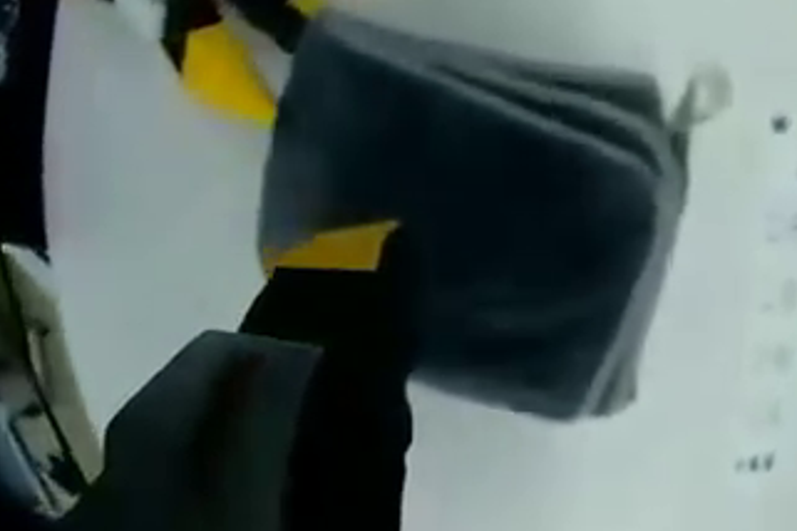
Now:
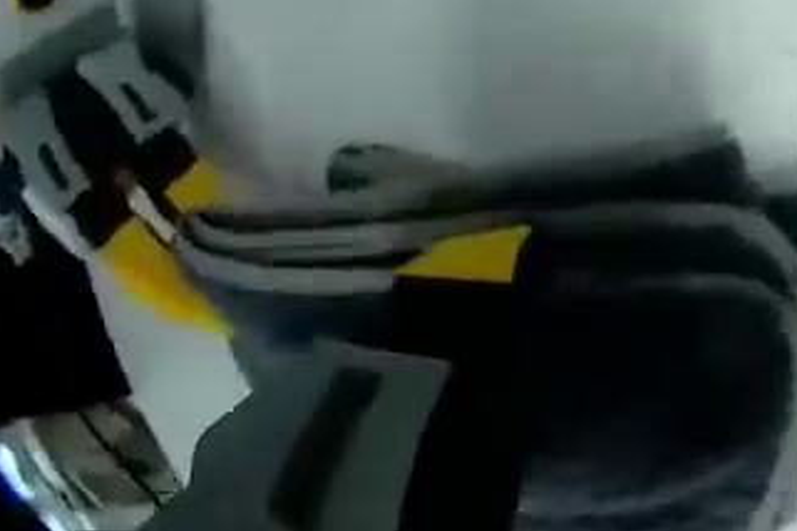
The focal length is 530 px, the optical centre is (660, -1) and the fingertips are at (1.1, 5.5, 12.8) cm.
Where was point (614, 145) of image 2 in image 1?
[548, 69]
